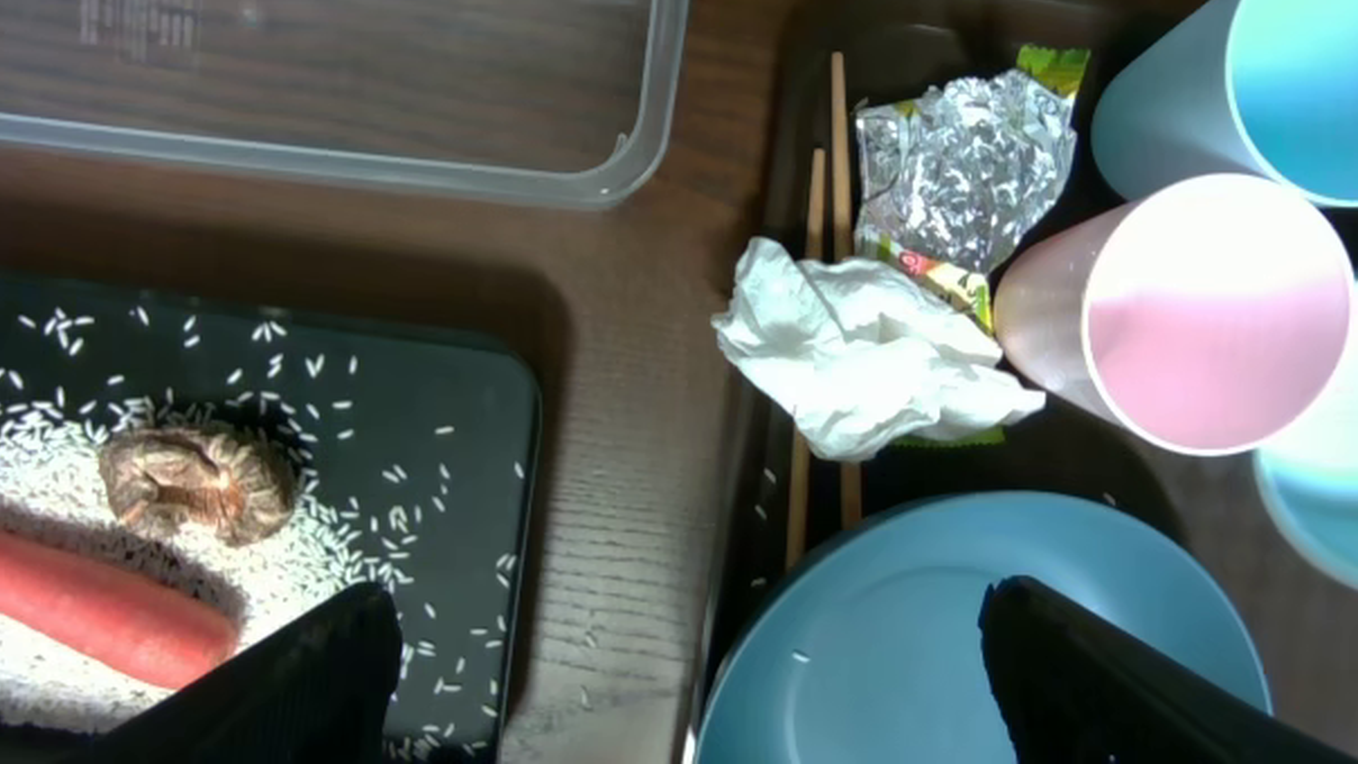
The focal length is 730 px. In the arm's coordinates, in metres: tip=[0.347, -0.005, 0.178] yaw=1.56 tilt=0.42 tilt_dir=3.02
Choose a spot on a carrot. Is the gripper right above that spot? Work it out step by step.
Carrot: pixel (111, 614)
Going straight down, the gripper lands at: (668, 427)
Offset right in the image ≈ -0.193 m
Offset up in the image ≈ -0.062 m
Image right, in the arm's axes = (cos(yaw), sin(yaw)) = (cos(1.56), sin(1.56)) = (0.011, 1.000)
Image up, in the arm's axes = (-sin(yaw), cos(yaw)) = (-1.000, 0.011)
Move = offset right × image right + offset up × image up = -0.193 × (0.011, 1.000) + (-0.062) × (-1.000, 0.011) = (0.060, -0.194) m
New position = tip + move = (0.347, -0.005) + (0.060, -0.194) = (0.407, -0.199) m
Distance to move = √(0.060² + (-0.194)²) = 0.203 m
Lined up (within 0.02 m)? 0.203 ≥ 0.02, so no
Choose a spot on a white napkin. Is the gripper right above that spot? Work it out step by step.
White napkin: pixel (859, 351)
Going straight down, the gripper lands at: (668, 427)
Offset right in the image ≈ 0.065 m
Offset up in the image ≈ 0.031 m
Image right, in the arm's axes = (cos(yaw), sin(yaw)) = (cos(1.56), sin(1.56)) = (0.011, 1.000)
Image up, in the arm's axes = (-sin(yaw), cos(yaw)) = (-1.000, 0.011)
Move = offset right × image right + offset up × image up = 0.065 × (0.011, 1.000) + 0.031 × (-1.000, 0.011) = (-0.030, 0.065) m
New position = tip + move = (0.347, -0.005) + (-0.030, 0.065) = (0.317, 0.060) m
Distance to move = √((-0.030)² + 0.065²) = 0.072 m
Lined up (within 0.02 m)? 0.072 ≥ 0.02, so no
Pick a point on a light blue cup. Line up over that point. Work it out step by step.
Light blue cup: pixel (1264, 93)
Going straight down, the gripper lands at: (668, 427)
Offset right in the image ≈ 0.208 m
Offset up in the image ≈ 0.121 m
Image right, in the arm's axes = (cos(yaw), sin(yaw)) = (cos(1.56), sin(1.56)) = (0.011, 1.000)
Image up, in the arm's axes = (-sin(yaw), cos(yaw)) = (-1.000, 0.011)
Move = offset right × image right + offset up × image up = 0.208 × (0.011, 1.000) + 0.121 × (-1.000, 0.011) = (-0.119, 0.209) m
New position = tip + move = (0.347, -0.005) + (-0.119, 0.209) = (0.228, 0.204) m
Distance to move = √((-0.119)² + 0.209²) = 0.241 m
Lined up already (within 0.02 m)? 0.241 ≥ 0.02, so no
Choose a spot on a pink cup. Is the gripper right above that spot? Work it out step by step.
Pink cup: pixel (1174, 311)
Going straight down, the gripper lands at: (668, 427)
Offset right in the image ≈ 0.172 m
Offset up in the image ≈ 0.045 m
Image right, in the arm's axes = (cos(yaw), sin(yaw)) = (cos(1.56), sin(1.56)) = (0.011, 1.000)
Image up, in the arm's axes = (-sin(yaw), cos(yaw)) = (-1.000, 0.011)
Move = offset right × image right + offset up × image up = 0.172 × (0.011, 1.000) + 0.045 × (-1.000, 0.011) = (-0.043, 0.172) m
New position = tip + move = (0.347, -0.005) + (-0.043, 0.172) = (0.304, 0.167) m
Distance to move = √((-0.043)² + 0.172²) = 0.177 m
Lined up (within 0.02 m)? 0.177 ≥ 0.02, so no
